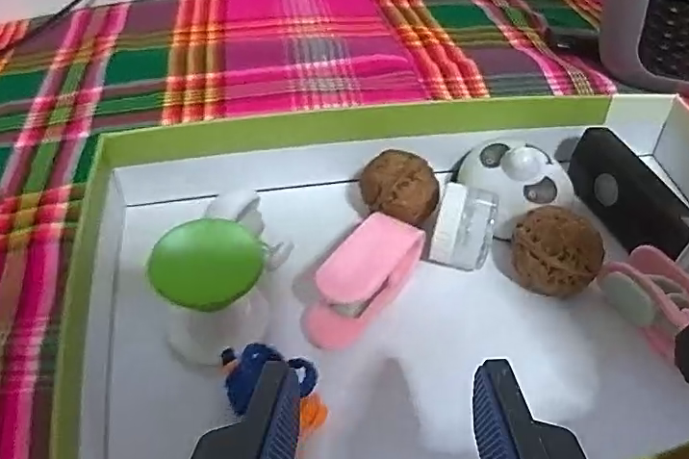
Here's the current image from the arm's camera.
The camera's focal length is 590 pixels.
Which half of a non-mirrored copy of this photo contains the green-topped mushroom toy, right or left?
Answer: left
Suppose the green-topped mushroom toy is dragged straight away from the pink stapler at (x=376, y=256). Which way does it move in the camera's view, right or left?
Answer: left
